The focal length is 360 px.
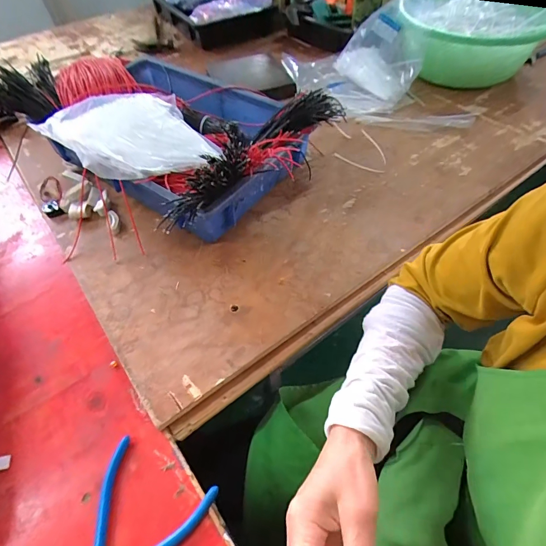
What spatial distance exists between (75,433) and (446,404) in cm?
43.0

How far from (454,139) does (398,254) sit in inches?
12.46

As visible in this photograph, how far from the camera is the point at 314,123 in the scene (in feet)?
1.800

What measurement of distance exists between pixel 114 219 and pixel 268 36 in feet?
2.874

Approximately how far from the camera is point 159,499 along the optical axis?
358 millimetres

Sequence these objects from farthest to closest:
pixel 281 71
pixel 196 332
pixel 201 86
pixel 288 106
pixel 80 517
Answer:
pixel 281 71
pixel 201 86
pixel 288 106
pixel 196 332
pixel 80 517

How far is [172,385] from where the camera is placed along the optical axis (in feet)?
1.359

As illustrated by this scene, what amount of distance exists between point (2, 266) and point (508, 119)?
3.116 ft

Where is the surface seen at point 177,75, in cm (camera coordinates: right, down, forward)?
(-19.3, -40.0, 72.2)

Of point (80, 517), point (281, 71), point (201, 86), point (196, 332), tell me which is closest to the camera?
point (80, 517)

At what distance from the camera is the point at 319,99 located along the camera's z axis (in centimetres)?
56.7

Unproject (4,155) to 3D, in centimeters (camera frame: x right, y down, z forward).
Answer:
(-52.4, -22.9, 69.7)

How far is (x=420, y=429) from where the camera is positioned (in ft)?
1.369

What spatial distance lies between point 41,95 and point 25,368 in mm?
470

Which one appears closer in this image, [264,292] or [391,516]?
[391,516]

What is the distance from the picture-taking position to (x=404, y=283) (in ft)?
1.333

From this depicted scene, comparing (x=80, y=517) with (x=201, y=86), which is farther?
(x=201, y=86)

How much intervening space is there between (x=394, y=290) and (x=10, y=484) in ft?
1.513

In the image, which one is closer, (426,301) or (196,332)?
(426,301)

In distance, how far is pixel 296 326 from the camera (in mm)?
459

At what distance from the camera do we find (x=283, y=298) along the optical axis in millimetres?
482

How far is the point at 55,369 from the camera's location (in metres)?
0.444

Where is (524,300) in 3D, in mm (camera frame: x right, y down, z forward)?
(199, 22, 283)
